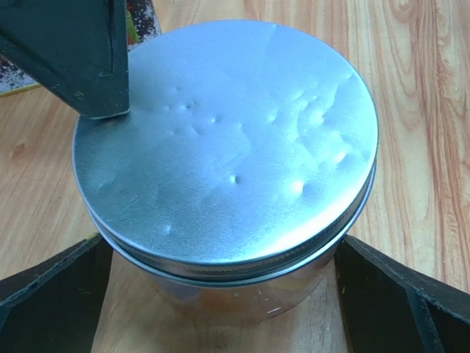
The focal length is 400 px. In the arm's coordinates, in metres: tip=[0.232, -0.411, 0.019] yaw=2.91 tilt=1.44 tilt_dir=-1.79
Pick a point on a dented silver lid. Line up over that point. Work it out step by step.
Dented silver lid: at (231, 138)
Spot straight below the gripper: (222, 247)
Offset right in the image ≈ 0.010 m
Offset up in the image ≈ 0.002 m
Image right, in the arm's axes = (cos(yaw), sin(yaw)) = (cos(2.91), sin(2.91)) = (-0.973, 0.230)
Image up, in the arm's axes = (-sin(yaw), cos(yaw)) = (-0.230, -0.973)
Move = offset right * image right + offset up * image up = 0.010 * (-0.973, 0.230) + 0.002 * (-0.230, -0.973) = (-0.010, 0.000) m
New position = tip + move = (0.232, -0.411) + (-0.010, 0.000) = (0.222, -0.411) m
Length of the move = sqrt((-0.010)^2 + 0.000^2) = 0.010 m
Lined up before the move (within 0.02 m)? 0.010 < 0.02, so yes
